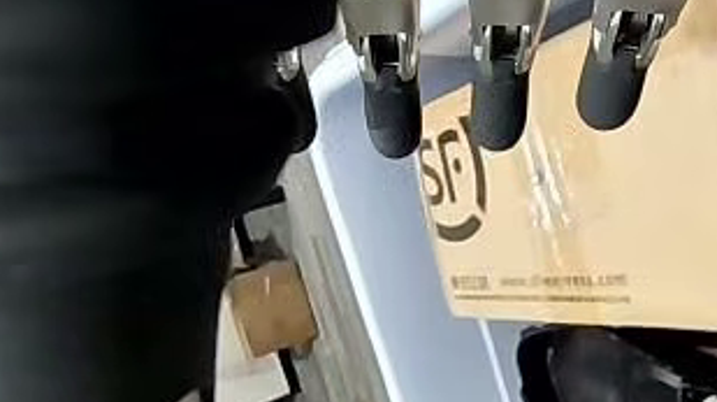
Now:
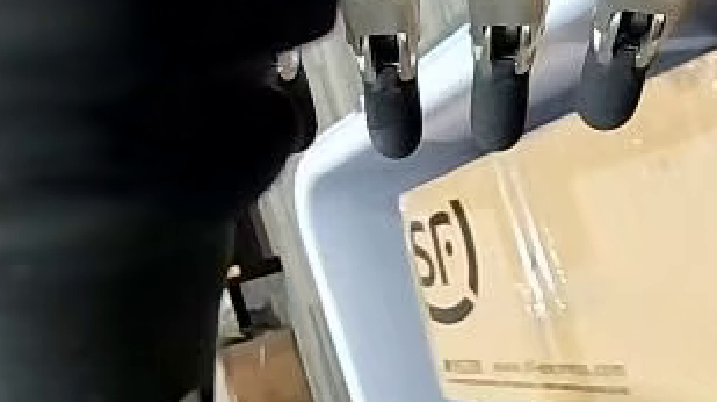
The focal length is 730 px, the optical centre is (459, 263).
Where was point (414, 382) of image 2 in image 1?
[422, 299]
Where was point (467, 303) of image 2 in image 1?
[475, 220]
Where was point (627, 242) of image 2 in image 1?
[632, 155]
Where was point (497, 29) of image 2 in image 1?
on the gripper
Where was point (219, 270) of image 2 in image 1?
on the gripper
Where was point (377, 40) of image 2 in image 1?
on the gripper
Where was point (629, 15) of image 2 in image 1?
on the gripper
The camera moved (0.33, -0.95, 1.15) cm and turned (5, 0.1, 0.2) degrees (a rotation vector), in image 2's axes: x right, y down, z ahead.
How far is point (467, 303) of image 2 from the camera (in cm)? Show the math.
In image 1: (475, 220)
Lens distortion: small
Corrected for the turn = (475, 220) rotated by (-5, -0.1, -0.2) degrees = (474, 284)
Parallax in y = 284 - 303 = -19 px
Pixels from centre = 284 - 263 = 21 px
Depth = (focal length * move down - pixels from centre * move ahead) / parallax = (730 * (-0.95) - 21 * 1.15) / (-19) = (-693.5 - 24.15) / (-19) = -717.65 / (-19) = 37.8 cm
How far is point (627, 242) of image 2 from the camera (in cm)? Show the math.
In image 1: (632, 155)
Lens distortion: small
Corrected for the turn = (632, 155) rotated by (-5, -0.1, -0.2) degrees = (629, 219)
Parallax in y = 219 - 242 = -23 px
Pixels from centre = 219 - 263 = -44 px
Depth = (focal length * move down - pixels from centre * move ahead) / parallax = (730 * (-0.95) - (-44) * 1.15) / (-23) = (-693.5 - (-50.6)) / (-23) = -642.9 / (-23) = 28.0 cm
